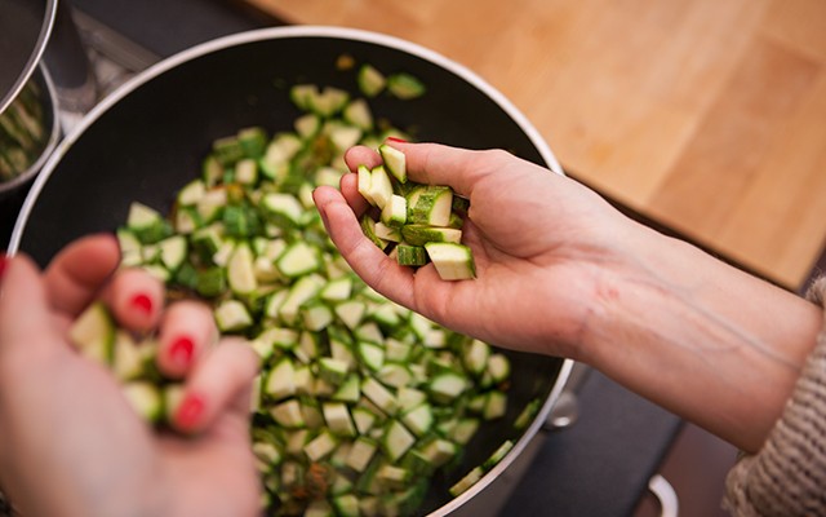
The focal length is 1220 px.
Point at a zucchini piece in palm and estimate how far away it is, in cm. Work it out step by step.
Position in the image: (430, 234)
Edge pixels: (402, 234), (461, 235)
Span in the image = √((461 - 402)² + (235 - 234)²) = 59 px
True span ≈ 2.8 cm
Depth = focal length · true span / span in the image = 1220 · 2.8 / 59 = 57.9 cm
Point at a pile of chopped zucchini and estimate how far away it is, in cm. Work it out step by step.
Position in the image: (414, 219)
Edge pixels: (365, 166), (470, 277)
Span in the image = √((470 - 365)² + (277 - 166)²) = 153 px
True span ≈ 7.3 cm
Depth = focal length · true span / span in the image = 1220 · 7.3 / 153 = 58.2 cm
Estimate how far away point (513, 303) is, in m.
0.556
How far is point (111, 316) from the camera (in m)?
0.444
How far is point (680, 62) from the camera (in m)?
0.765
